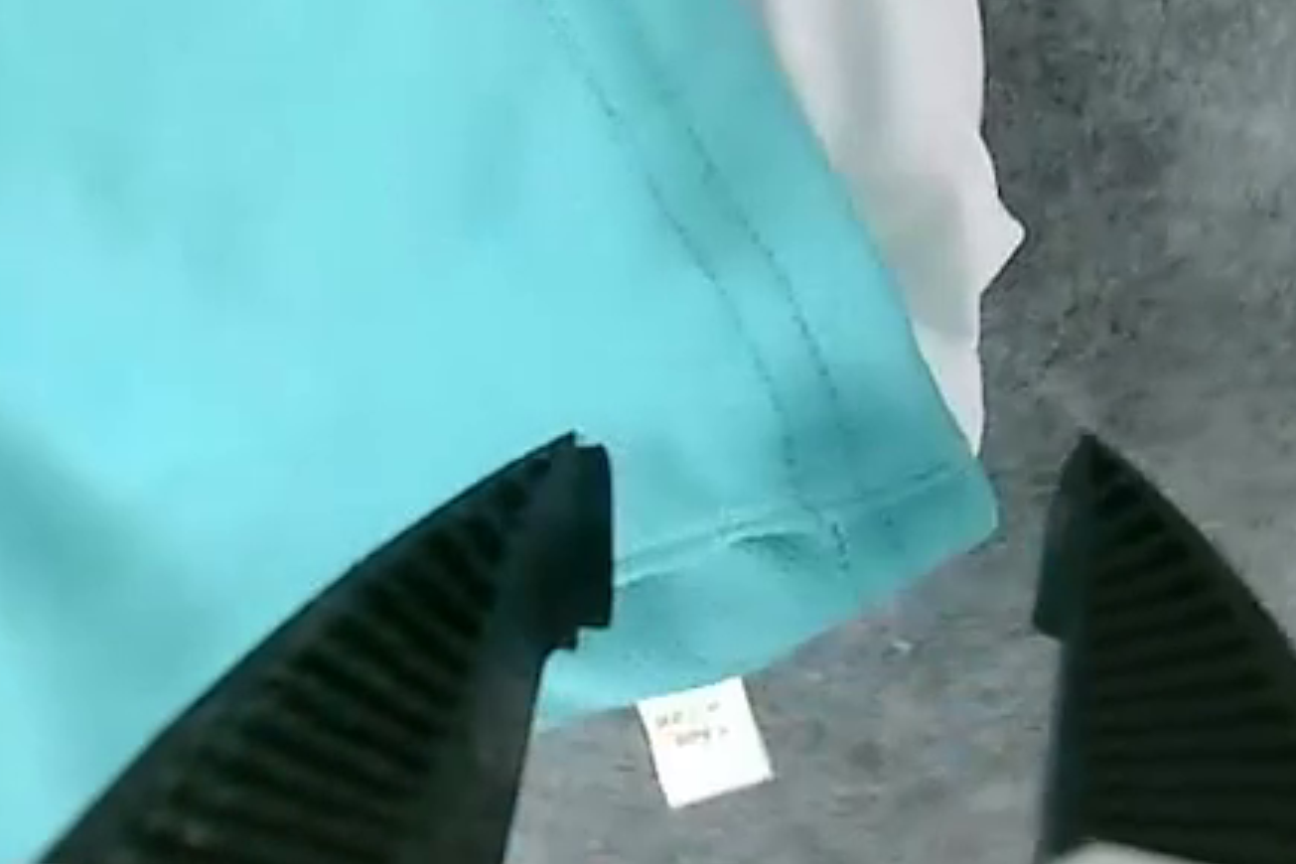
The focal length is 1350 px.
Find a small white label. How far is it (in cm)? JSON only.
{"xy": [704, 740], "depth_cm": 16.0}
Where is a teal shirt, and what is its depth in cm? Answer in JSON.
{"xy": [281, 123], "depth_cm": 14.4}
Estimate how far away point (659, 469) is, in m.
0.150
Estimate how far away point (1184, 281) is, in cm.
19.8
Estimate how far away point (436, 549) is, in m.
0.113
